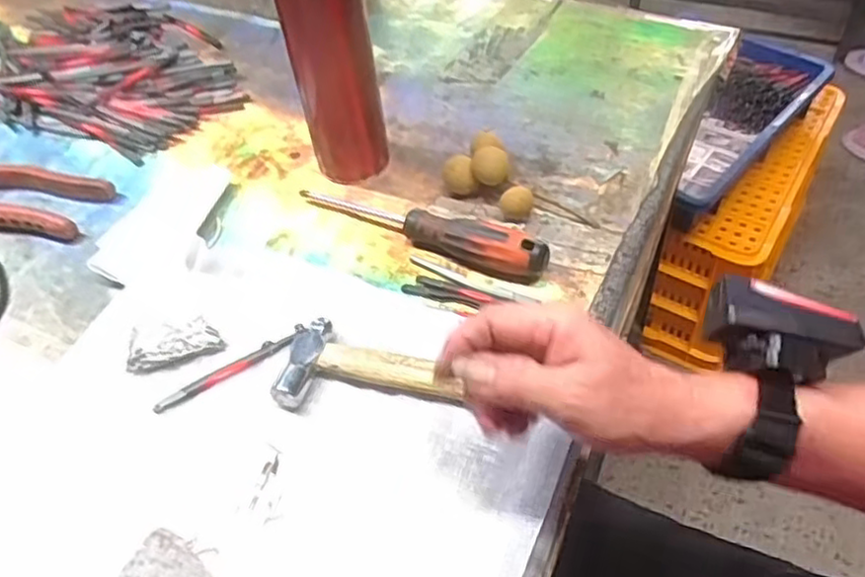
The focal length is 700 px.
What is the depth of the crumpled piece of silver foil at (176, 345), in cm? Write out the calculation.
Opposite edges: (125, 368), (227, 343)
Actual size across the line of sight ≈ 6.7 cm
Size in the image = √((227 - 125)² + (368 - 343)²) = 105 px
Depth = focal length · actual size / size in the image = 700 · 6.7 / 105 = 44.7 cm
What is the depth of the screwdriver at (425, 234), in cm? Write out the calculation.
Opposite edges: (300, 193), (547, 265)
Actual size across the line of sight ≈ 19.0 cm
Size in the image = √((547 - 300)² + (265 - 193)²) = 257 px
Depth = focal length · actual size / size in the image = 700 · 19.0 / 257 = 51.8 cm
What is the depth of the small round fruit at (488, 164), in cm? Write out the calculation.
Opposite edges: (490, 146), (490, 186)
Actual size across the line of sight ≈ 3.1 cm
Size in the image = 186 - 146 = 40 px
Depth = focal length · actual size / size in the image = 700 · 3.1 / 40 = 54.2 cm
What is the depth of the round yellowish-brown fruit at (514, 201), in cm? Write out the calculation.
Opposite edges: (518, 184), (518, 222)
Actual size across the line of sight ≈ 2.8 cm
Size in the image = 222 - 184 = 38 px
Depth = focal length · actual size / size in the image = 700 · 2.8 / 38 = 51.6 cm
